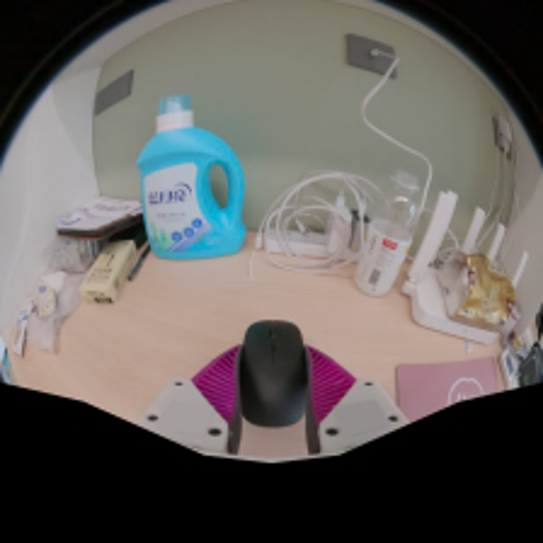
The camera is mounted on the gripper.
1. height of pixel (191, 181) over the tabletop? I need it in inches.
5.5 inches
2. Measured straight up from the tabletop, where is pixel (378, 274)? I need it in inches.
1.8 inches
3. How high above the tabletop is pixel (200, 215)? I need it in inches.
3.3 inches
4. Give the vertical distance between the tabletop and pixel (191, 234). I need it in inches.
2.0 inches
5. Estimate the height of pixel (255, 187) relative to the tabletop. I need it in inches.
3.8 inches
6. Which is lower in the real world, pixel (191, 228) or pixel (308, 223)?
pixel (308, 223)
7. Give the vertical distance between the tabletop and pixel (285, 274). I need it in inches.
0.0 inches
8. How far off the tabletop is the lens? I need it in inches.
8.4 inches
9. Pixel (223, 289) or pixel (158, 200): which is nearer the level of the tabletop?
pixel (223, 289)
